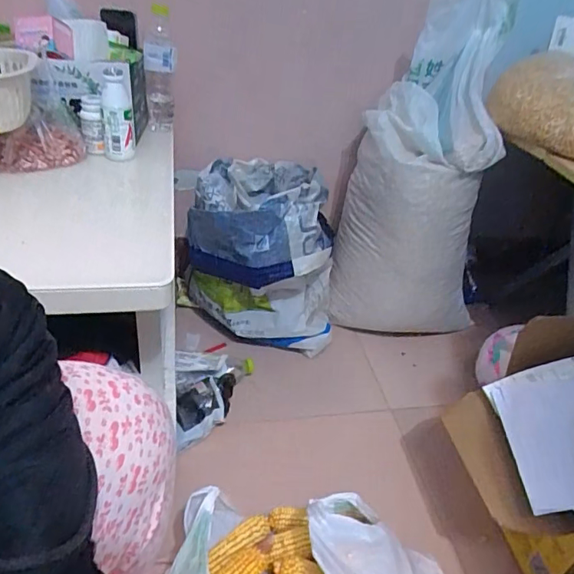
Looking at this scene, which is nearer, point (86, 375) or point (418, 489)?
point (86, 375)

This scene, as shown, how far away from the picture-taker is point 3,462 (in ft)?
0.822

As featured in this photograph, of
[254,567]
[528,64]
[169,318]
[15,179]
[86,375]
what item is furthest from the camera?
[528,64]

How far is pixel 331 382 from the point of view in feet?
3.682

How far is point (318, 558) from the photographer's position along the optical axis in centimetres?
62.3

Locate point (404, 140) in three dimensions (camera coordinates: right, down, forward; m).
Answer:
(0.245, -0.306, 1.020)

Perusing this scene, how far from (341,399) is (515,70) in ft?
2.578

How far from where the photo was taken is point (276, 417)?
102.9 cm

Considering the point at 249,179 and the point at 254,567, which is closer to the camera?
the point at 254,567

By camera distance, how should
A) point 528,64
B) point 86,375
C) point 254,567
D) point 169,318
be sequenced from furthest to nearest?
point 528,64, point 169,318, point 254,567, point 86,375

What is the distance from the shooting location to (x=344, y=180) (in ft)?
4.172

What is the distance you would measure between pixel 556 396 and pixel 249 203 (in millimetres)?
751

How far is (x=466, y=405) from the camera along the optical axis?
32.47 inches

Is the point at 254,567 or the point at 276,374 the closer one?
the point at 254,567

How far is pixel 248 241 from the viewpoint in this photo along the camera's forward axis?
0.953 m

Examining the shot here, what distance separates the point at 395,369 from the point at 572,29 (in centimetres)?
85.1

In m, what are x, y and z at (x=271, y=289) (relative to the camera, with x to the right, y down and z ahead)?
(-0.035, 0.006, 1.096)

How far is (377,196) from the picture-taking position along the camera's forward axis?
3.429 ft

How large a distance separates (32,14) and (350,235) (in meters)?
0.783

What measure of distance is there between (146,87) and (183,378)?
608 mm

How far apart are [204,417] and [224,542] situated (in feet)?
0.865

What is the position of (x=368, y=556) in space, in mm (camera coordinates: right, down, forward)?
(105, 348, 631)

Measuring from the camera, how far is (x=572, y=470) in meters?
0.656
